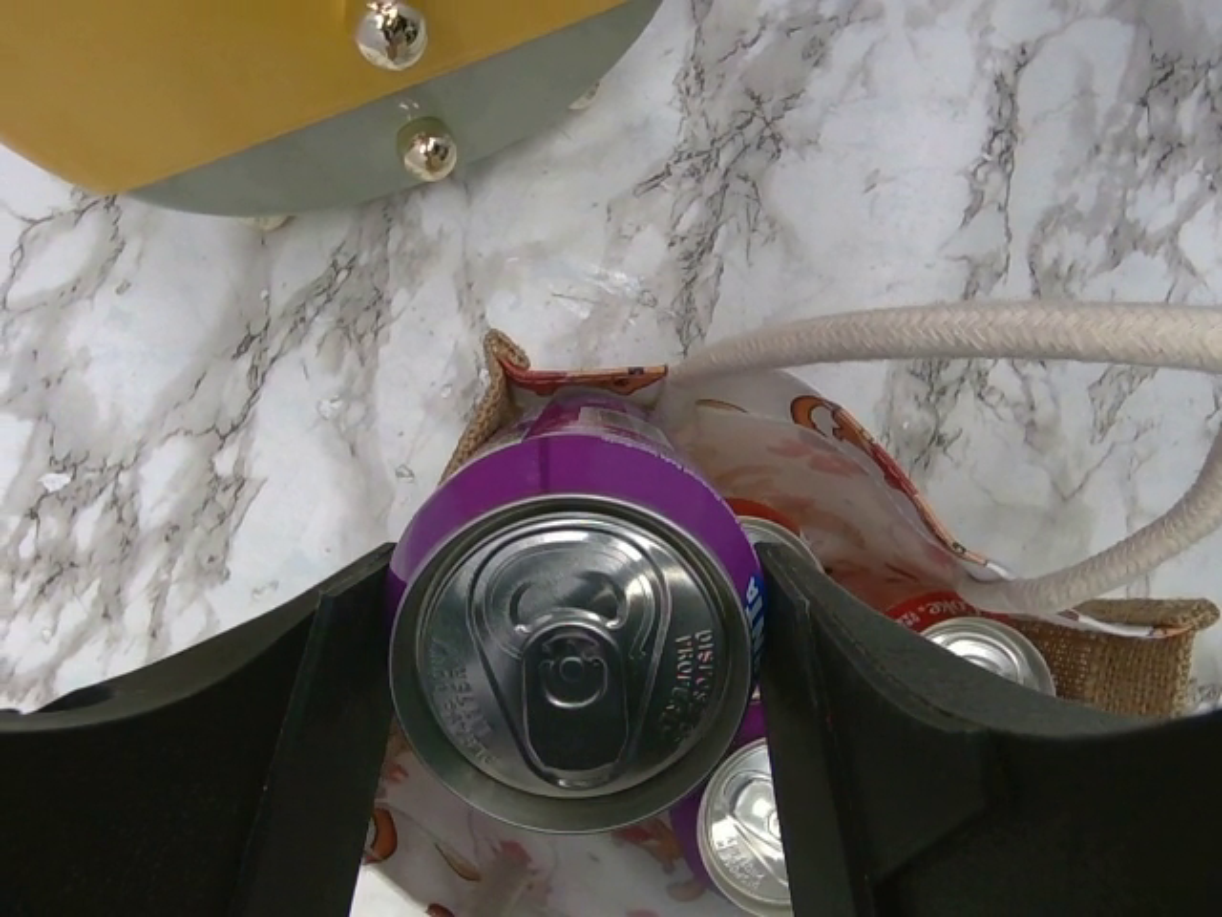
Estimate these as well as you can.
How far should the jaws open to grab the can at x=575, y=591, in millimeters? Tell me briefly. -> The span of the can at x=575, y=591 from edge to edge is 61mm.
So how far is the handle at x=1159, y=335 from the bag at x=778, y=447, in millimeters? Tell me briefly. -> The estimated distance from the bag at x=778, y=447 to the handle at x=1159, y=335 is 130mm.
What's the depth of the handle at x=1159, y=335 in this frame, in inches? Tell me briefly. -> The handle at x=1159, y=335 has a depth from the camera of 4.4in.
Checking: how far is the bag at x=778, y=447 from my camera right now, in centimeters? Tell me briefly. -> The camera is separated from the bag at x=778, y=447 by 23.7cm.
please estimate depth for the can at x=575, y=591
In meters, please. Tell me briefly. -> The can at x=575, y=591 sits 0.109m from the camera.
